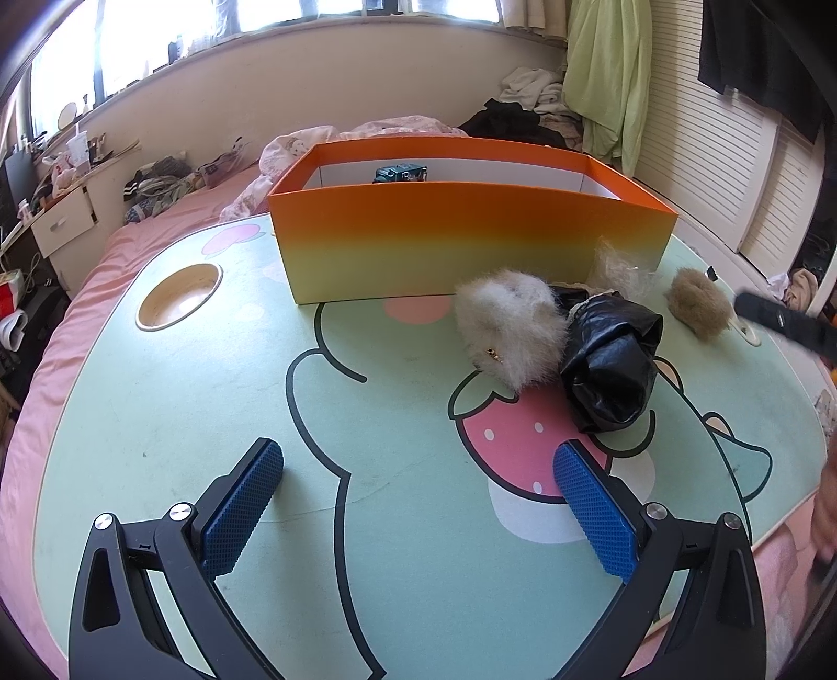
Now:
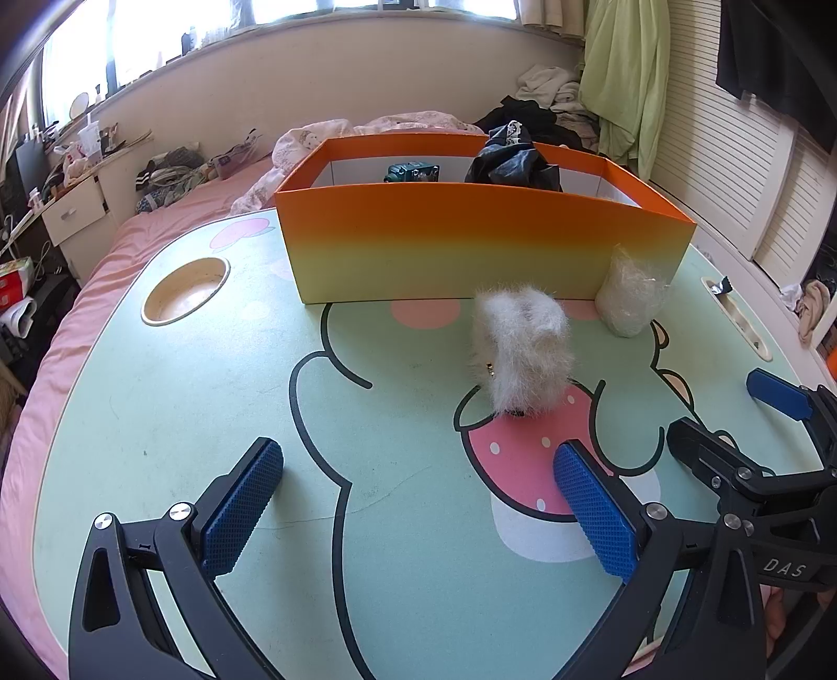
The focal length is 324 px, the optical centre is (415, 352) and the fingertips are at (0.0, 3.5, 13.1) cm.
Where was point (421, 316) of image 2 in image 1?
[414, 312]
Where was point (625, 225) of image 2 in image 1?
[608, 218]
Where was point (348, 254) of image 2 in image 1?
[338, 255]
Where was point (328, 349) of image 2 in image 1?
[322, 347]
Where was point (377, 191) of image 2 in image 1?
[367, 192]
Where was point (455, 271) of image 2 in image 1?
[445, 267]
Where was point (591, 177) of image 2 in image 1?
[574, 174]
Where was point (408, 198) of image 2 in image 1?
[398, 198]
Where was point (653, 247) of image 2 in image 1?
[636, 238]
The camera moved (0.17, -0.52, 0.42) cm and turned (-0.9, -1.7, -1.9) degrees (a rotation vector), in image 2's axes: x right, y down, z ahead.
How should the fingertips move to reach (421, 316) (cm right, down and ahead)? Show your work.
In image 1: (414, 312)
Lens distortion: small
Without the rotation = (414, 312) rotated by (0.9, 1.7, 1.9) degrees = (425, 307)
Parallax in y = 307 - 316 = -9 px, too small to triangulate
Depth: about 16.7 cm
Right of the camera = (x - centre x) * depth / focal length = (421 - 415) * 16.7 / 324 = 0.3 cm
Down from the camera = (y - centre y) * depth / focal length = (316 - 352) * 16.7 / 324 = -1.9 cm
Offset = (right, down, depth) - fingertips = (0.3, -1.9, 16.7) - (0.0, 3.5, 13.1) = (0.3, -5.4, 3.6) cm
Between the fingers? no
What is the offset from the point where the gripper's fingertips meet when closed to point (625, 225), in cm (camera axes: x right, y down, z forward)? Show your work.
In image 1: (608, 218)
Lens distortion: too large to triangulate
Depth: about 13.2 cm
Right of the camera: about 10.9 cm
Down from the camera: about -6.6 cm
Offset = (right, down, depth) - fingertips = (10.9, -6.6, 13.2) - (0.0, 3.5, 13.1) = (10.9, -10.1, 0.1) cm
Between the fingers? no
